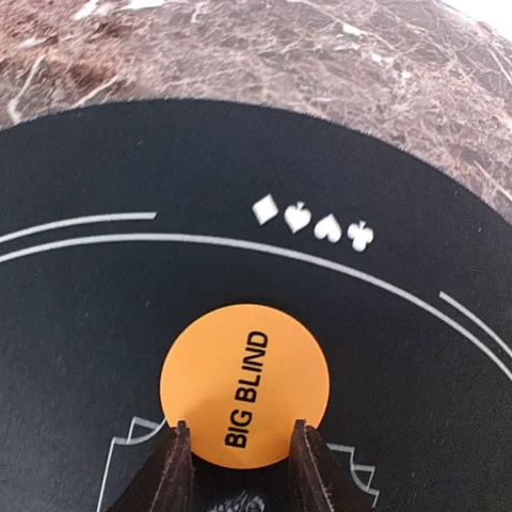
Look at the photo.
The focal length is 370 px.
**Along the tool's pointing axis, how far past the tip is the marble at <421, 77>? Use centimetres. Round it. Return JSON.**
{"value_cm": 10}

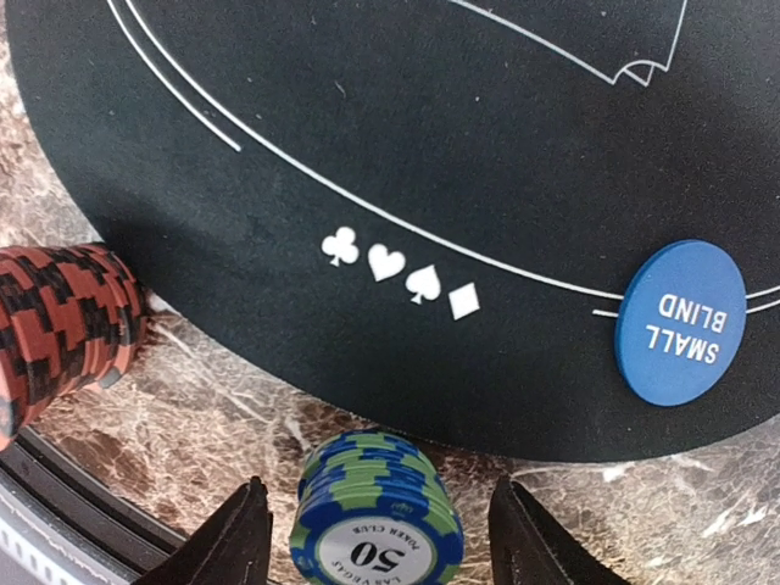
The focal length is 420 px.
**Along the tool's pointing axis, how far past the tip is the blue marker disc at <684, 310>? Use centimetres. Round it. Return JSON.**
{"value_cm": 2}

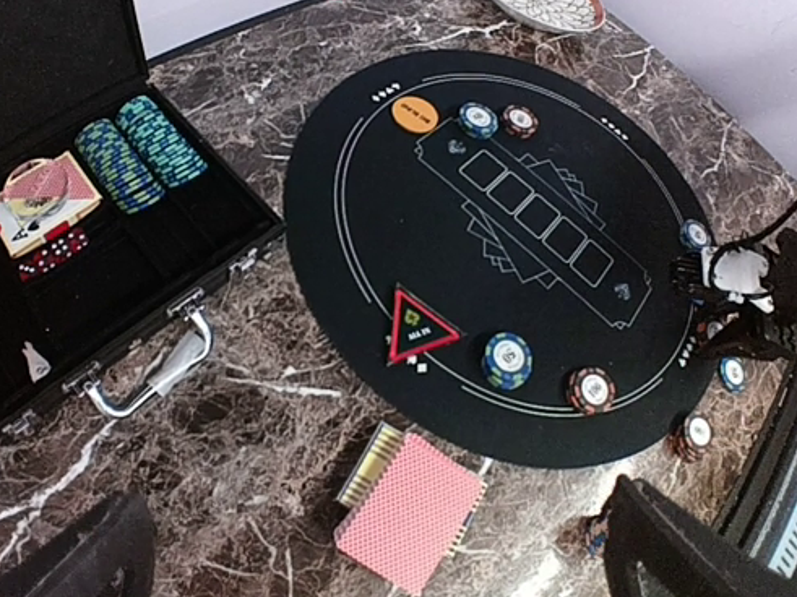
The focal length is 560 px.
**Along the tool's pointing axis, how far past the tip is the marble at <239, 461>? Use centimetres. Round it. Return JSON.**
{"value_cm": 20}

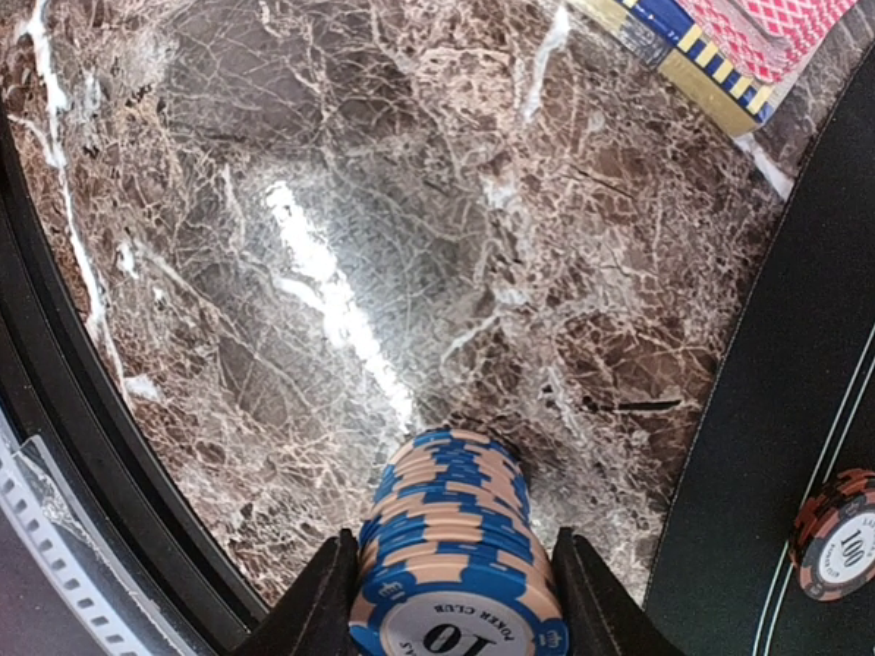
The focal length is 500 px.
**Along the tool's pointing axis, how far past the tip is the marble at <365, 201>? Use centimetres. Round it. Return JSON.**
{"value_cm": 6}

